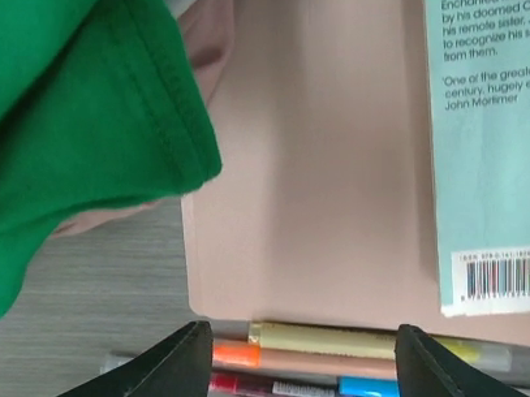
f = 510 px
(1) Horizontally speaking, would a leftward step take the gripper away from the green sleeve located at (x=11, y=133)?
a. Yes b. No
Solution: b
(2) Robot gripper question: is the pink board located at (x=309, y=158) within 20 cm of the fingertips in a straight line?
a. Yes b. No
Solution: a
(3) Would carrying the green sleeve located at (x=11, y=133) to the pink board located at (x=309, y=158) move it farther from the camera or closer to the camera?
a. closer b. farther
Solution: b
